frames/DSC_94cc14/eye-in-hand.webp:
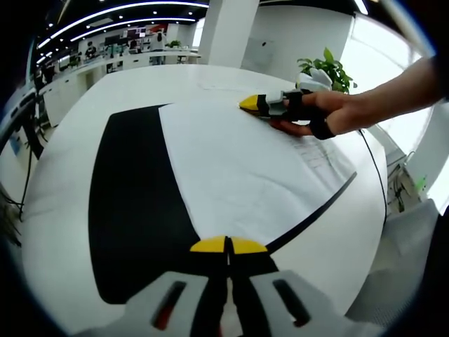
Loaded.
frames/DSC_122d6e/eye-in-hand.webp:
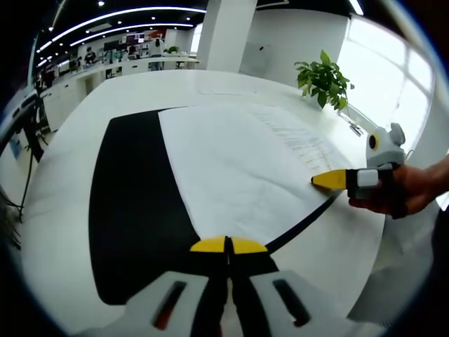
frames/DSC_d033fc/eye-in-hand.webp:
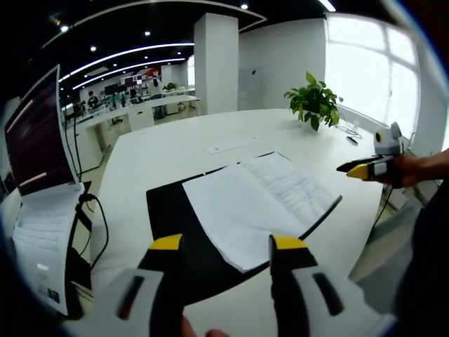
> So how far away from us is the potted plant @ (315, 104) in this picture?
Approx. 28.9 inches.
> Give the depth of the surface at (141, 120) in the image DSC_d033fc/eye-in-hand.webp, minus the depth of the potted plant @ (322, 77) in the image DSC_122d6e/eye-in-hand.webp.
51.6 inches.
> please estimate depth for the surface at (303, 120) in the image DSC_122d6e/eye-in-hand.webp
Approx. 17.1 inches.
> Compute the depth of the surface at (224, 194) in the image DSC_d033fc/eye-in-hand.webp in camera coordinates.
Approx. 14.8 inches.
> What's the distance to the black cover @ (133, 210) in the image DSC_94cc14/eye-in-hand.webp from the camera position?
Approx. 4.7 inches.
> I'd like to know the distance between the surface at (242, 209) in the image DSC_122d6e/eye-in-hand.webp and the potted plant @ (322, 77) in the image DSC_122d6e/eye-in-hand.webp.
Approx. 35.9 inches.
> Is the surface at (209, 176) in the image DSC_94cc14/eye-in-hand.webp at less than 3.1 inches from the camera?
Nope.
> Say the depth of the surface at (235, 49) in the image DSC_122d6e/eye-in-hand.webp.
Approx. 86.0 inches.
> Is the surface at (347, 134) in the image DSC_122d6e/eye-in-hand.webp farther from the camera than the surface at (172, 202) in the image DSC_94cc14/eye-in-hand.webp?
Yep.
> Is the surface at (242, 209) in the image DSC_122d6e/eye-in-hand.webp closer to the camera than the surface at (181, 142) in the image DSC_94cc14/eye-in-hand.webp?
Yep.
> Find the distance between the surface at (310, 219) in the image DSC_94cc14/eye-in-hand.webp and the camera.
Approx. 6.1 inches.
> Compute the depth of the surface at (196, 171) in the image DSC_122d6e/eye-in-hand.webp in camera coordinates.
Approx. 6.8 inches.
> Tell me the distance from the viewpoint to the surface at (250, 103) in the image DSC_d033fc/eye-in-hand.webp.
Approx. 132.2 inches.
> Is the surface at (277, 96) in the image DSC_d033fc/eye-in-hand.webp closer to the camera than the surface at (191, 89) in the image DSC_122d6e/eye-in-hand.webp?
Nope.
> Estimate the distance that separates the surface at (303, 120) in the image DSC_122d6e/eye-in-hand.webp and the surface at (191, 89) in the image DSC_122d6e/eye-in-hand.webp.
Approx. 15.4 inches.
